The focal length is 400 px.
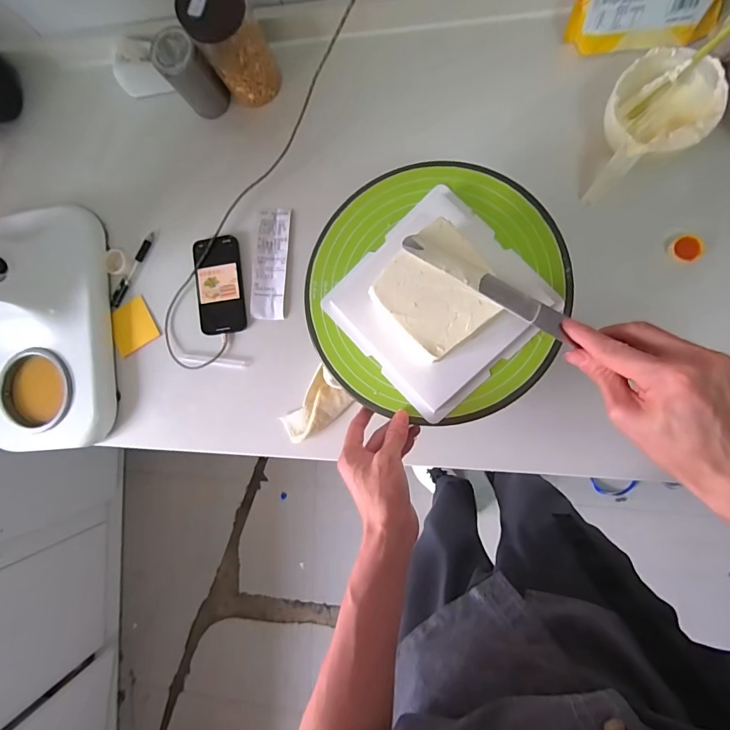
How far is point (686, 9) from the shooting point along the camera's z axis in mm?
483

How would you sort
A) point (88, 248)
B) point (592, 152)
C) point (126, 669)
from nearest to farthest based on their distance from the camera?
point (592, 152)
point (88, 248)
point (126, 669)

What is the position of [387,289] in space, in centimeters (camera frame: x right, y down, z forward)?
(2.0, -6.9, 37.0)

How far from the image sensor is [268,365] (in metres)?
0.621

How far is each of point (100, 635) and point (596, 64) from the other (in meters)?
1.998

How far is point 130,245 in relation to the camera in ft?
2.141

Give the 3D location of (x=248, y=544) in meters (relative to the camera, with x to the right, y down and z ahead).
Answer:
(-0.423, 0.651, 1.464)

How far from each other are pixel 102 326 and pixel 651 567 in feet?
4.927

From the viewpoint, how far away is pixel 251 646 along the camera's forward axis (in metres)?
1.439

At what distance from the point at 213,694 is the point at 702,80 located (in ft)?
6.592

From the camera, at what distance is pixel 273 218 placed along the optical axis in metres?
0.618

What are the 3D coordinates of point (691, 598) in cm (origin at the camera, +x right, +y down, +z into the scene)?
(89.0, 63.7, 109.6)

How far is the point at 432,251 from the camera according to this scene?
0.354 m

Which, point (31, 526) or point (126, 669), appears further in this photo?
point (126, 669)

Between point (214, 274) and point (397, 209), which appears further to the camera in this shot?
point (214, 274)

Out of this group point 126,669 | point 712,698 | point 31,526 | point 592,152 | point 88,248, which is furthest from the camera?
point 126,669

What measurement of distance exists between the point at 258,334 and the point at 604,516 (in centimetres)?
122.1

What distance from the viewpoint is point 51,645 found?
1.206 meters

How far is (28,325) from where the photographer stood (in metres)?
0.717

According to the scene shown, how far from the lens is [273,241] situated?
0.617 meters

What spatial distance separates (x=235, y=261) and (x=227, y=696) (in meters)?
1.572

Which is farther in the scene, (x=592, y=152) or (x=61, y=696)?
(x=61, y=696)

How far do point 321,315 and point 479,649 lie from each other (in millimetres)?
379
